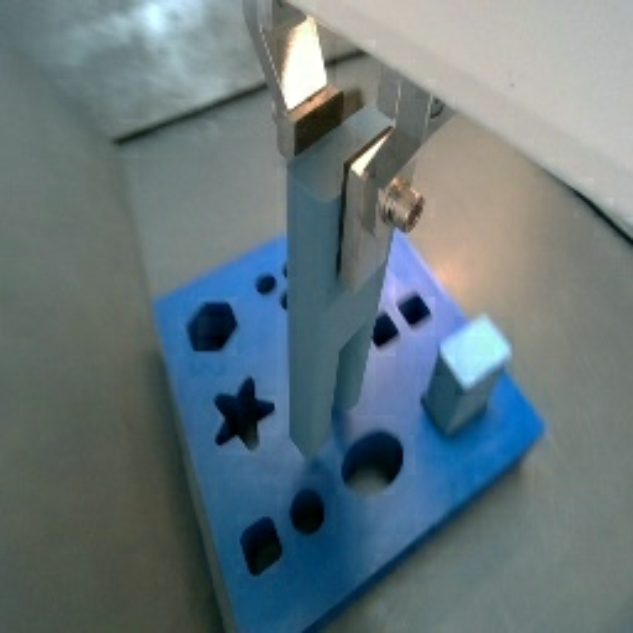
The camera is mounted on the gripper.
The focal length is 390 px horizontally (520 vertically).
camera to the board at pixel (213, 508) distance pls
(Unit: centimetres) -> 25.5 centimetres
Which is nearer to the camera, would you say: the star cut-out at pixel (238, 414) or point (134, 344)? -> the star cut-out at pixel (238, 414)
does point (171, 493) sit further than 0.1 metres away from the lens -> yep
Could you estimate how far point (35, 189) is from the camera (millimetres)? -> 365 millimetres
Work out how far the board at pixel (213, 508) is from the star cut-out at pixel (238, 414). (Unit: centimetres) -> 6.2 centimetres
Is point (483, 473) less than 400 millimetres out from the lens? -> yep
